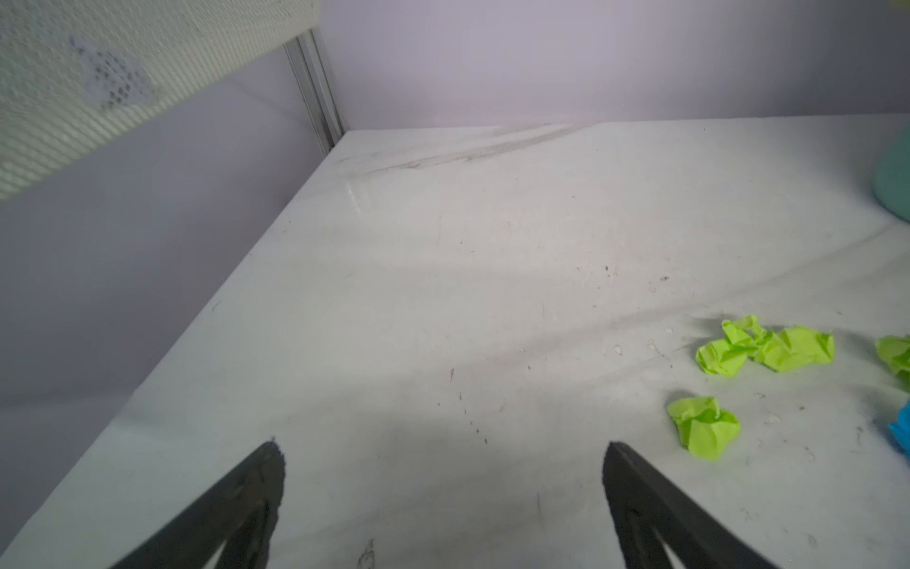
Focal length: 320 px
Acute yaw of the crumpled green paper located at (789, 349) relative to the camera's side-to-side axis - 5°
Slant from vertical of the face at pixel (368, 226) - 90°
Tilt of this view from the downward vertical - 43°
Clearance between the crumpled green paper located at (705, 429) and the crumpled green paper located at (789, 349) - 24 mm
